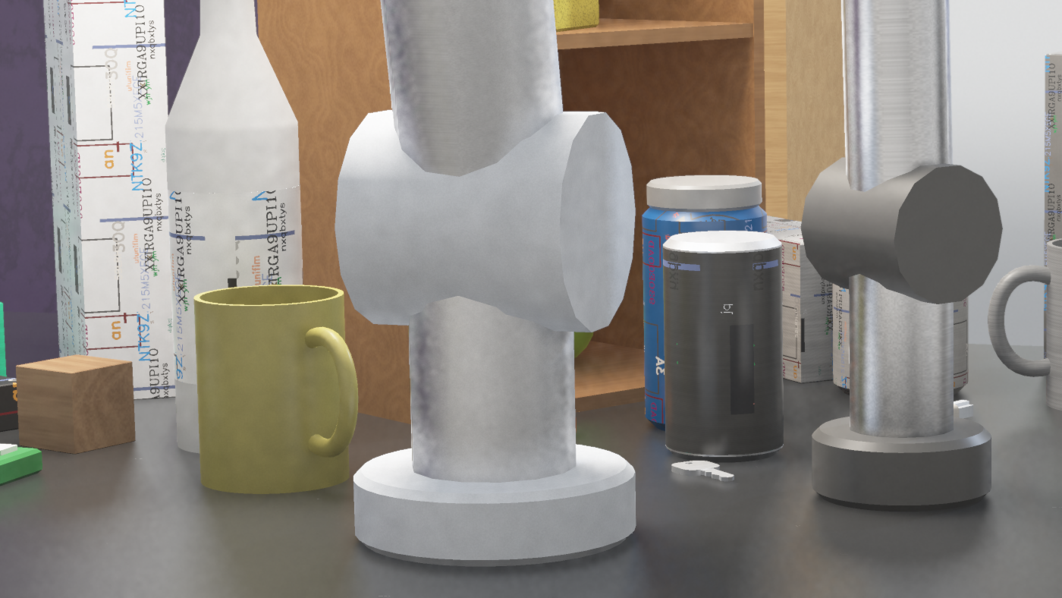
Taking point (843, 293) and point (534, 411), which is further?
point (843, 293)

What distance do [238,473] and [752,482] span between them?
0.27m

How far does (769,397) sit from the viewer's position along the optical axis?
1.56 meters

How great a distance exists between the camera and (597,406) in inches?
68.15

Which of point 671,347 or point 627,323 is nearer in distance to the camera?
point 671,347

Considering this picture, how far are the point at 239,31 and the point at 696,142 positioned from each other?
0.36 m

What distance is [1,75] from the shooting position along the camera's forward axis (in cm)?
567.4

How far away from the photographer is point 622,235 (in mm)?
1381

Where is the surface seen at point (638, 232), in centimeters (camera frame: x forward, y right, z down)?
(189.0, 7.2, -4.4)

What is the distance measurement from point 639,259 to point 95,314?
1.201 feet

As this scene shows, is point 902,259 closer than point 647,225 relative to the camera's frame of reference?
Yes

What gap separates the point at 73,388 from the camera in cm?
161.7

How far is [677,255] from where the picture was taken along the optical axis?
155.1 cm

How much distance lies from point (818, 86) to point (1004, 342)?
1456 mm

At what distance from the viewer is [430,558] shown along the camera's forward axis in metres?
1.33

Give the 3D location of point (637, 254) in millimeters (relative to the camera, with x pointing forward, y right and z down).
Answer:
(1893, 71, -30)

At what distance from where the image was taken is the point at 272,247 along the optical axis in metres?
1.60

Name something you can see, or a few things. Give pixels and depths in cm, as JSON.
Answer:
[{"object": "mug", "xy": [274, 388], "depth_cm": 149.4}, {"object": "key", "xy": [701, 470], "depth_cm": 152.5}]
